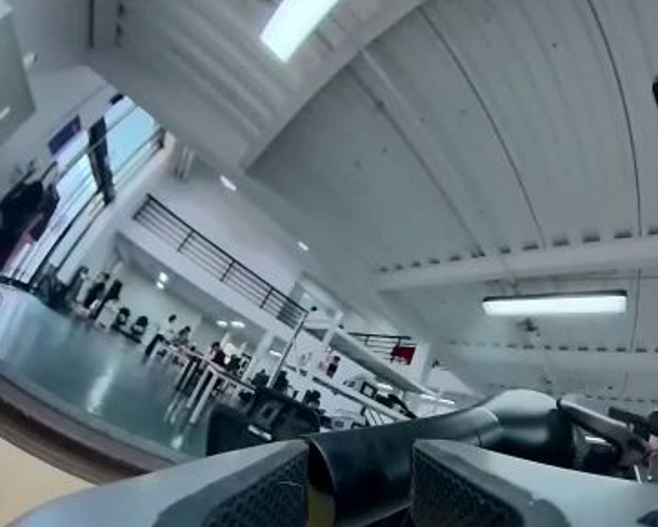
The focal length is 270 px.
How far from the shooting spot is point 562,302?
1.620 metres

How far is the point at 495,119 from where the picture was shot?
52.38 inches

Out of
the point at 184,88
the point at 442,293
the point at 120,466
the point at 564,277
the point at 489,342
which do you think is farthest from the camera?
the point at 489,342

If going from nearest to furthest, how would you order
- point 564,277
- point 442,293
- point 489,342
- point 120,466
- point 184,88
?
point 120,466 → point 564,277 → point 184,88 → point 442,293 → point 489,342

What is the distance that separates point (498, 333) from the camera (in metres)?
3.021

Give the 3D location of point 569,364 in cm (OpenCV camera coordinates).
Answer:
(299.0, 116.0, 251.9)

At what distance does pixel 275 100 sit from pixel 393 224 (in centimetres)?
139.3

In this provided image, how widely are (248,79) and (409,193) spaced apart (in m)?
1.472

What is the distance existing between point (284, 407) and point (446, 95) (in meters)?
1.737

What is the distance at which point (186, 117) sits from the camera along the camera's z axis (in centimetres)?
220.0

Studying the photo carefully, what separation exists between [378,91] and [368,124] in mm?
248

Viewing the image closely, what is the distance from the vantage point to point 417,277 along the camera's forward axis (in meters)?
2.697

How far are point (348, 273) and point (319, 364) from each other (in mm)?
1252

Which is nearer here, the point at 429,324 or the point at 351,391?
the point at 351,391

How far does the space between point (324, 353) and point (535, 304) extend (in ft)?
5.729

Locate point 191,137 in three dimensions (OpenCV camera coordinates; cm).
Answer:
(-119.3, -112.2, 225.2)

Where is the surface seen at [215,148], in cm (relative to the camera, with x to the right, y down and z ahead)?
(-99.3, -102.5, 231.8)

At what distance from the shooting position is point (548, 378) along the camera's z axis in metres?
3.305

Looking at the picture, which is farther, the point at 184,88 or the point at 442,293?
the point at 442,293

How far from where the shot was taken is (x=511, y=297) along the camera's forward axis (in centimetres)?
196.2

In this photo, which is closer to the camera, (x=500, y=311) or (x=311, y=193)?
(x=500, y=311)

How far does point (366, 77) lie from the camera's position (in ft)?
4.968

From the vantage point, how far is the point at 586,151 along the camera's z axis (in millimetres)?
1139
